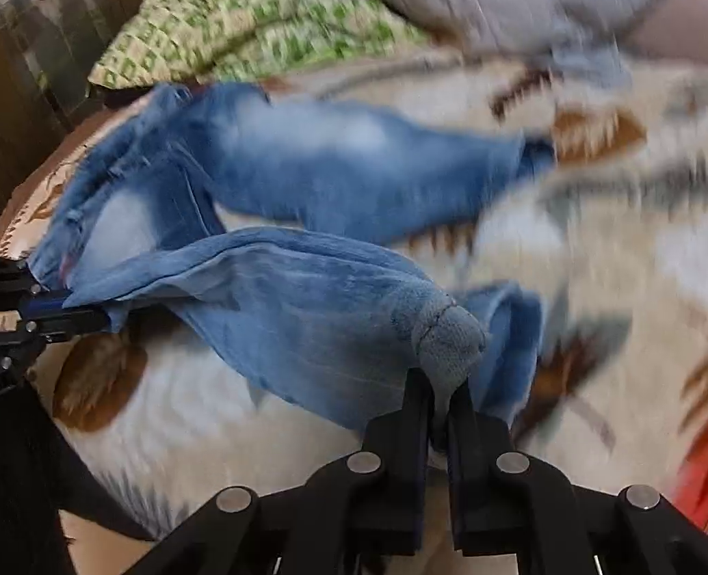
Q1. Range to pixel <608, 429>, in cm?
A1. 19.2 centimetres.

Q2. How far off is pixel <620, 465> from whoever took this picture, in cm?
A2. 17.7 centimetres.

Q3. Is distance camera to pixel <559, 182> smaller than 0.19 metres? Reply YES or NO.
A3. NO.

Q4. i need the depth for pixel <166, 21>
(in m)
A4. 0.638 metres.

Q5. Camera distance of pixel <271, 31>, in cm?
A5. 57.4 centimetres.

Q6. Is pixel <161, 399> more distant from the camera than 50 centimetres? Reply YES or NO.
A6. NO.

